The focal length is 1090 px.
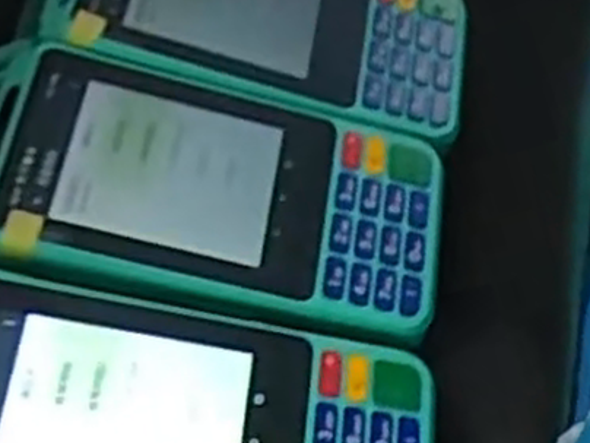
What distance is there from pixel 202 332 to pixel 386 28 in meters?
0.141

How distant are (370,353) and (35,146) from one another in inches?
4.77

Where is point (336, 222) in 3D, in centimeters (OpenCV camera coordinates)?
(1.3, 0.0, 35.2)

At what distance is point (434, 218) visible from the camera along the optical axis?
36.2 cm

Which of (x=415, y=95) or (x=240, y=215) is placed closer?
(x=240, y=215)

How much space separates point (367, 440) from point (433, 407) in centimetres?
2.5

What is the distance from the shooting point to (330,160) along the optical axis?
0.362m

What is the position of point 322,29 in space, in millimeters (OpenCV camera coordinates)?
(10, -69, 390)

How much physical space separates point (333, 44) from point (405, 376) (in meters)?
0.125

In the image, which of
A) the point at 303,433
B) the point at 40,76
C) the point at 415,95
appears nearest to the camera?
the point at 303,433

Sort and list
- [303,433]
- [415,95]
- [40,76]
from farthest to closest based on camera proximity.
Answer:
[415,95]
[40,76]
[303,433]

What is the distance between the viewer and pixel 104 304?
0.321 metres

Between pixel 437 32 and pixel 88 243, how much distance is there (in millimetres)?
158

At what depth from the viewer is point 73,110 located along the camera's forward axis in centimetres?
34.7

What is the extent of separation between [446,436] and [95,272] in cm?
12.0

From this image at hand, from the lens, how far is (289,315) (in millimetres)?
335

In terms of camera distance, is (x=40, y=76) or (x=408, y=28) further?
(x=408, y=28)

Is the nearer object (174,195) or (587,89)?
(174,195)

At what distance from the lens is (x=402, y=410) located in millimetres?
327

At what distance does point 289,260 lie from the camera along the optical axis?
0.342 metres

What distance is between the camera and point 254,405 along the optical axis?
32.0 centimetres

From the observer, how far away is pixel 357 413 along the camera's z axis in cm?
32.3

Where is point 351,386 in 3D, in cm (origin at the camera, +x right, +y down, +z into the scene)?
(1.7, 4.9, 32.7)
